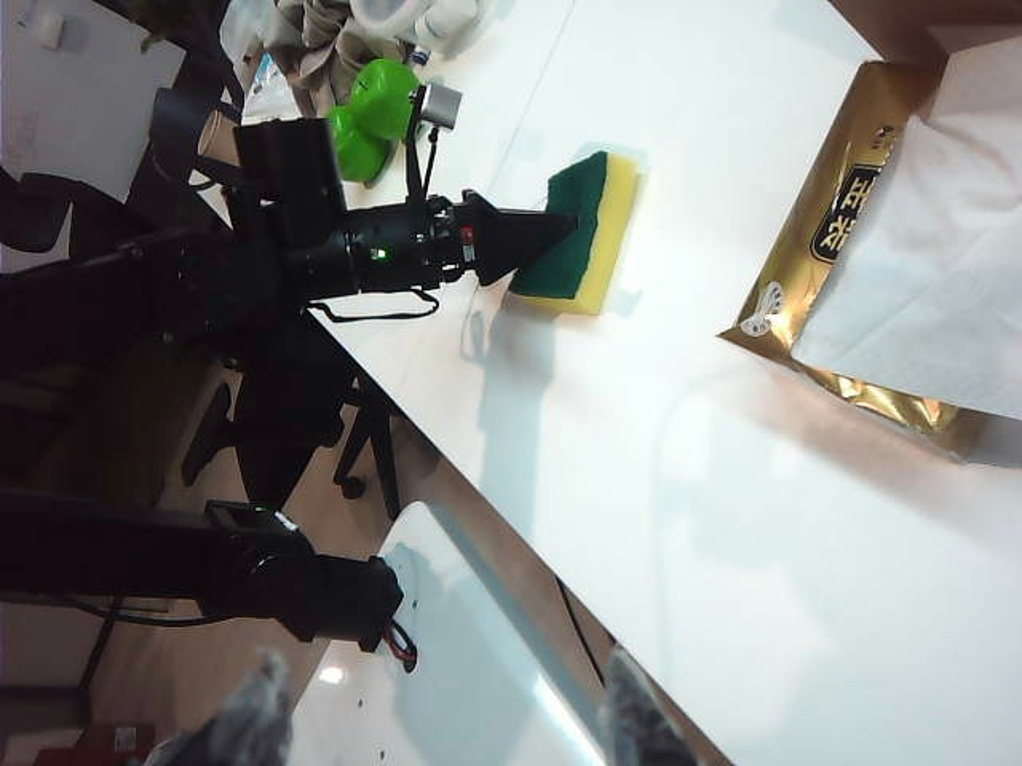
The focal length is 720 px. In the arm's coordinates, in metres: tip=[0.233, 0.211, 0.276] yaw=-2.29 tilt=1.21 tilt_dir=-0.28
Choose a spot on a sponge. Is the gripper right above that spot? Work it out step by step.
Sponge: pixel (586, 233)
Spot straight below the gripper: right of the picture
Error right in the picture ≈ -0.181 m
Error up in the picture ≈ 0.291 m
Picture right, in the arm's axes = (cos(yaw), sin(yaw)) = (cos(-2.29), sin(-2.29)) = (-0.659, -0.752)
Picture up, in the arm's axes = (-sin(yaw), cos(yaw)) = (0.752, -0.659)
Move = error right · picture right + error up · picture up = -0.181 · (-0.659, -0.752) + 0.291 · (0.752, -0.659) = (0.338, -0.056) m
Target = tip + move = (0.233, 0.211) + (0.338, -0.056) = (0.571, 0.155) m
Length of the move = √(0.338² + (-0.056)²) = 0.343 m
Lined up (within 0.02 m)? 0.343 ≥ 0.02, so no
